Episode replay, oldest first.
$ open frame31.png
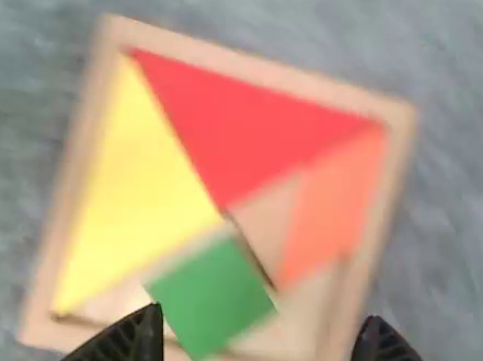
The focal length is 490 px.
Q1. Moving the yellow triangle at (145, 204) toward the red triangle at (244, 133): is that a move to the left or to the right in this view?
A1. right

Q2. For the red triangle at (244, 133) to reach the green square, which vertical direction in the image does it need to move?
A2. down

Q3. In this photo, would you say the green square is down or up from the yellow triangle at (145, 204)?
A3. down

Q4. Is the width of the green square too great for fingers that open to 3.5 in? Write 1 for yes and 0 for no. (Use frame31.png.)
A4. 0

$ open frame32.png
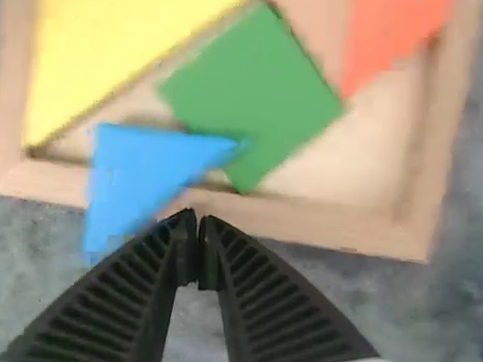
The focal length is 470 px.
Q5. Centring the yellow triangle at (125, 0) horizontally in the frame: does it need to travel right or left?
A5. right

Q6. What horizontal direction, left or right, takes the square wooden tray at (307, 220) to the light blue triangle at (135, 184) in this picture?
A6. left

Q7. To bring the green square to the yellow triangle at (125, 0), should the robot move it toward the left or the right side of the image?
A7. left

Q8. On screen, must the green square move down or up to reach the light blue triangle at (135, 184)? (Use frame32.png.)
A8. down

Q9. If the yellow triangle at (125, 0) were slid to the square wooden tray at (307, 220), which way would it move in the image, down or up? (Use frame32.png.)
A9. down

